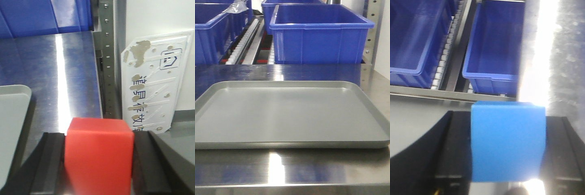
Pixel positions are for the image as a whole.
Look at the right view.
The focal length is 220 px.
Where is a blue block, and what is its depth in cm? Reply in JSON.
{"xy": [507, 141], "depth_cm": 10.0}
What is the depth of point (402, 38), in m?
1.033
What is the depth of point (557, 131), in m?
0.100
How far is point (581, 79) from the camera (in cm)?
30.1
